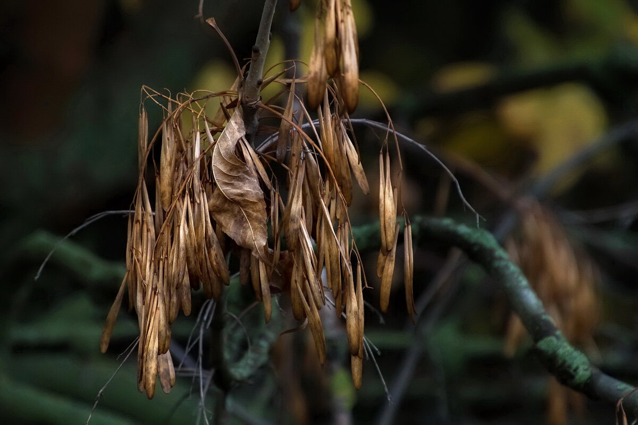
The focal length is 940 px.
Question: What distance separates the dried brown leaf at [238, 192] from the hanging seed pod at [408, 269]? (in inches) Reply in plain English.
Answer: The distance is about 2.7 in.

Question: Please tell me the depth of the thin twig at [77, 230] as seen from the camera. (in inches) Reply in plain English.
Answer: Approximately 14.8 in.

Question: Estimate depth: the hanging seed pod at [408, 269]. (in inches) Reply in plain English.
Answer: Depth: 13.3 in.

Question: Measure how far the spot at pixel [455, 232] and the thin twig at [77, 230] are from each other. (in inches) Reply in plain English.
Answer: The distance is about 6.6 in.

